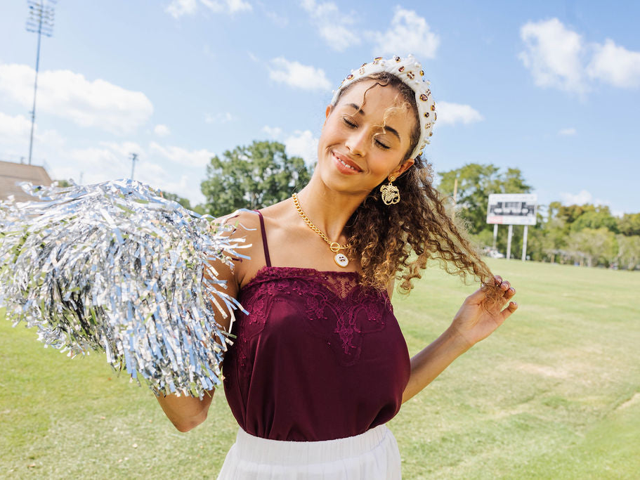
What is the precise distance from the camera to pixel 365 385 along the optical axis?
53.1 inches

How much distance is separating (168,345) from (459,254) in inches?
49.7

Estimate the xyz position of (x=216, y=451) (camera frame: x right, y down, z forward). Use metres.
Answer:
(-0.68, 1.39, 3.30)

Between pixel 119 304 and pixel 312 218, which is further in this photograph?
pixel 312 218

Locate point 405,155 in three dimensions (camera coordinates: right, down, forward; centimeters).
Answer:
(28, -27, 162)

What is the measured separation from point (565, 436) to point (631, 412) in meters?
1.21

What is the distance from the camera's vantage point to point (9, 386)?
3.93 m

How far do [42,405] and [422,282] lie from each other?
11111 millimetres

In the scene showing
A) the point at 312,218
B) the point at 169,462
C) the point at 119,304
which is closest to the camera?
the point at 119,304

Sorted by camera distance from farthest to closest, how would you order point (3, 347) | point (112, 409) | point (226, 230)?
point (3, 347)
point (112, 409)
point (226, 230)

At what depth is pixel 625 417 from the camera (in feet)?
15.3

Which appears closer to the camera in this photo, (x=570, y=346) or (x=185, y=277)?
(x=185, y=277)

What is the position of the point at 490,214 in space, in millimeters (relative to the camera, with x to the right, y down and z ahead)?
(19423, -2899, 57014)

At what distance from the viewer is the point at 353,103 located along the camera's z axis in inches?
58.1

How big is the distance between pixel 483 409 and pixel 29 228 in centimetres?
446

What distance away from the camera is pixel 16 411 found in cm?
352

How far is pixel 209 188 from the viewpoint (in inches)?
2000

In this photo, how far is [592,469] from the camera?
349cm

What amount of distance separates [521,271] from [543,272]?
1.87 meters

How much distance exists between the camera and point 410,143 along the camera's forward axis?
1.58 metres

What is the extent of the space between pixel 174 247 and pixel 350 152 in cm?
67

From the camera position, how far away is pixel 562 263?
67653mm

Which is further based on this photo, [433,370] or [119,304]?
[433,370]
